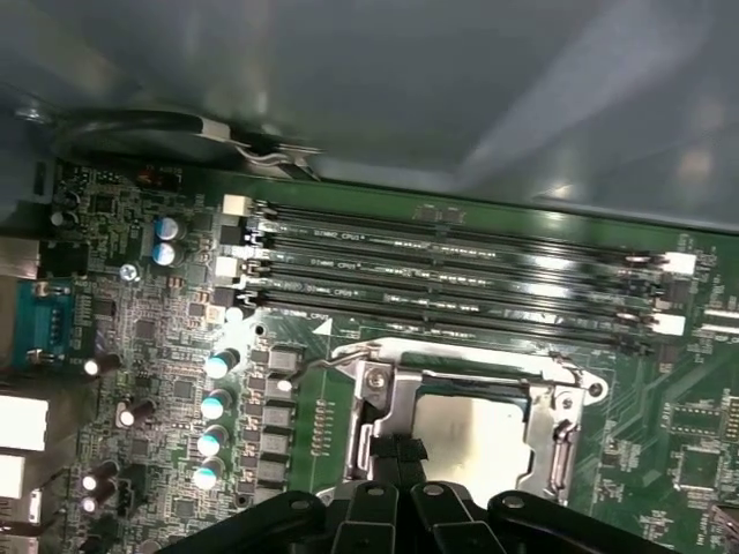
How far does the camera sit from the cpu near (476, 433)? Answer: About 16.5 cm.
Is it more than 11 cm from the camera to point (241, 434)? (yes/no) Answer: Yes.
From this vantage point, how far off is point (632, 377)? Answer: About 17.2 cm.
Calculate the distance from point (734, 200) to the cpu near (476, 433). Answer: About 10.6 cm.
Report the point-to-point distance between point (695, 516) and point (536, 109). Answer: About 18.1 cm.
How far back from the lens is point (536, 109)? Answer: About 8.2 cm.
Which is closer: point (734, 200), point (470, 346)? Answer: Point (734, 200).
